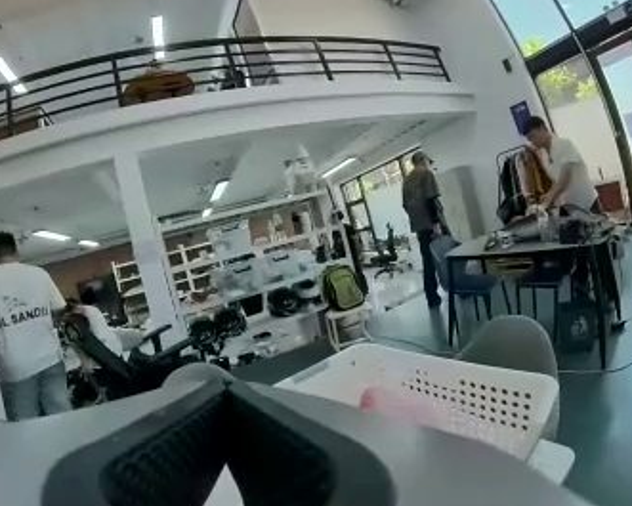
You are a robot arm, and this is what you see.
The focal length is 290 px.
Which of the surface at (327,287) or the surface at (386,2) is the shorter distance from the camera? the surface at (327,287)
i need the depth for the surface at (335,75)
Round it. 3.8 m
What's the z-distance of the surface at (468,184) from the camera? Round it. 5.1 m
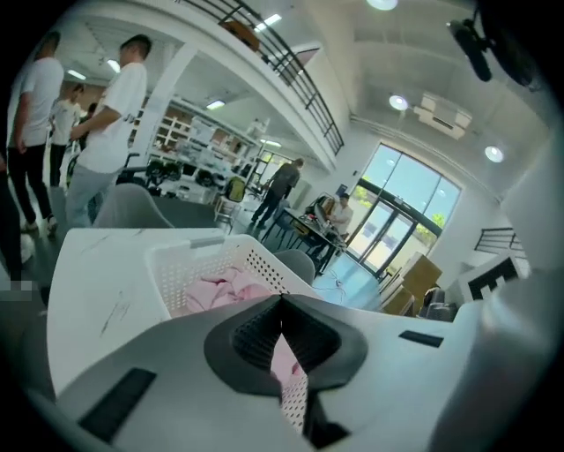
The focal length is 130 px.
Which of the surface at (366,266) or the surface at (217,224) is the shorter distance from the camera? the surface at (217,224)
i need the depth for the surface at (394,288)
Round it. 2.5 m
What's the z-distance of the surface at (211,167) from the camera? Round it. 2.3 m
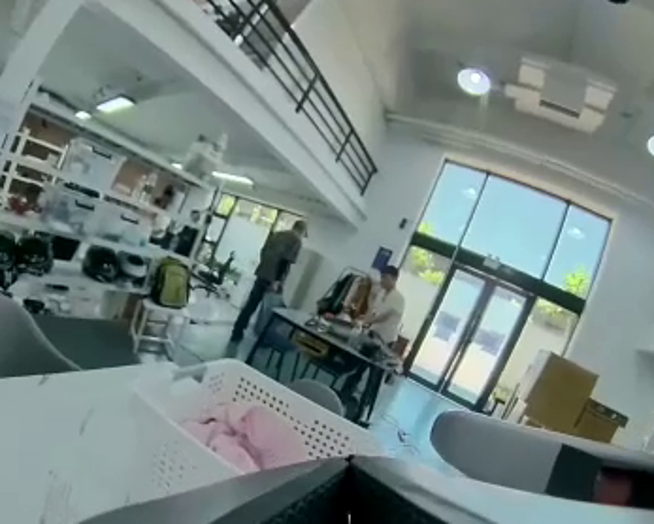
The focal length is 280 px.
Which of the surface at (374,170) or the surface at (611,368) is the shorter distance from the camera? the surface at (611,368)
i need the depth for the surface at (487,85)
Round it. 4.0 m
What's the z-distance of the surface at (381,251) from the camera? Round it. 5.6 m
